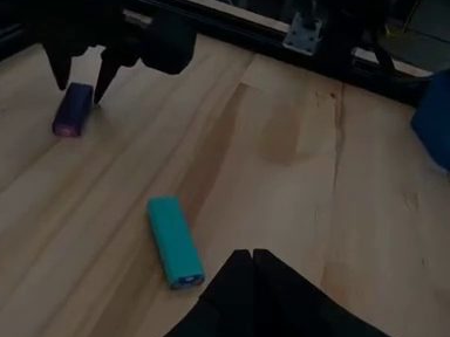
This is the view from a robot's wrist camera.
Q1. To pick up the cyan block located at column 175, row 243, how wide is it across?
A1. 2.5 cm.

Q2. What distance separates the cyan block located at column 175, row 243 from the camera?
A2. 27.4 cm.

